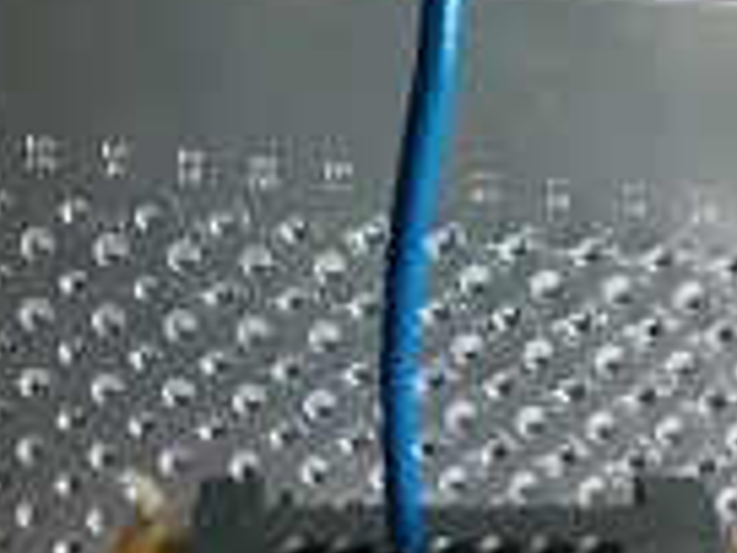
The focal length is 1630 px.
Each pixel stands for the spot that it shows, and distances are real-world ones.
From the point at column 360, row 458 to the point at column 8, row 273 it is 11.0 centimeters.
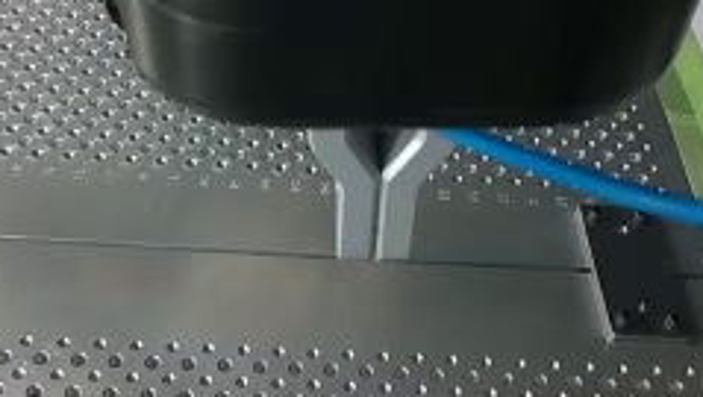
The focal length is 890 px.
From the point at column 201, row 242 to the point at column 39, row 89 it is 17.4 centimeters.
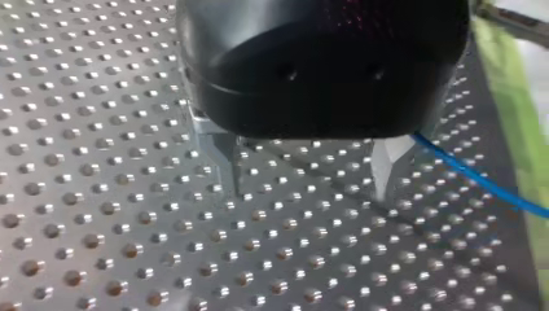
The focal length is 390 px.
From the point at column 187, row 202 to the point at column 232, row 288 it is 5.7 centimeters.
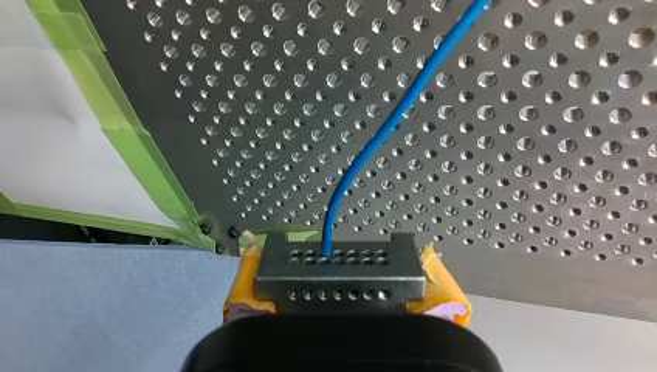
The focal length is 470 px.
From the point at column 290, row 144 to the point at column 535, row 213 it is 16.0 centimeters.
